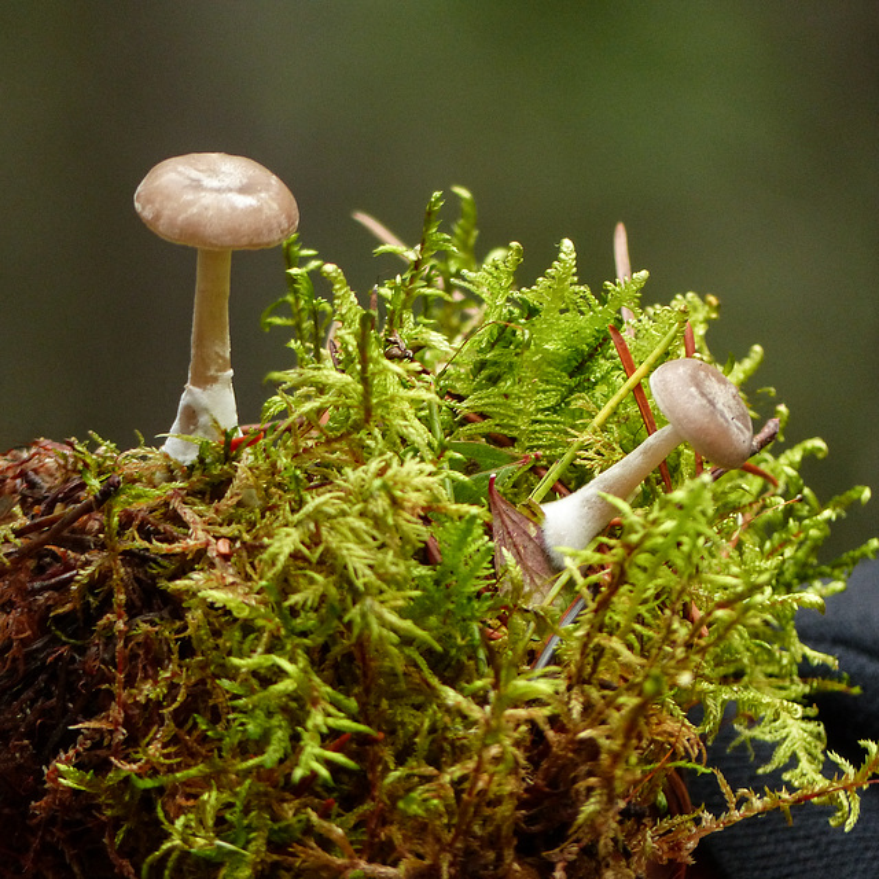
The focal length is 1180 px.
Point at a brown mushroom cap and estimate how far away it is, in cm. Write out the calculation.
Pixel: (216, 202)
Endpoints: (135, 192), (298, 213)
Size in the image = sqrt((298 - 135)**2 + (213 - 192)**2) = 164 px
True size ~ 1.7 cm
Depth = focal length * true size / size in the image = 1180 * 1.7 / 164 = 12.2 cm
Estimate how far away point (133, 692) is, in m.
0.121
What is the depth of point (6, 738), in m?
0.124
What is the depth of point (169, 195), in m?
0.122
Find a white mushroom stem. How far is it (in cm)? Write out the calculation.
Pixel: (208, 361)
Endpoints: (188, 463), (219, 252)
Size in the image = sqrt((219 - 188)**2 + (463 - 252)**2) = 213 px
True size ~ 2.5 cm
Depth = focal length * true size / size in the image = 1180 * 2.5 / 213 = 13.8 cm
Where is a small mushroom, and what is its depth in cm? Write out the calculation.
Pixel: (217, 230)
Endpoints: (190, 463), (220, 153)
Size in the image = sqrt((220 - 190)**2 + (463 - 153)**2) = 311 px
True size ~ 3.3 cm
Depth = focal length * true size / size in the image = 1180 * 3.3 / 311 = 12.5 cm
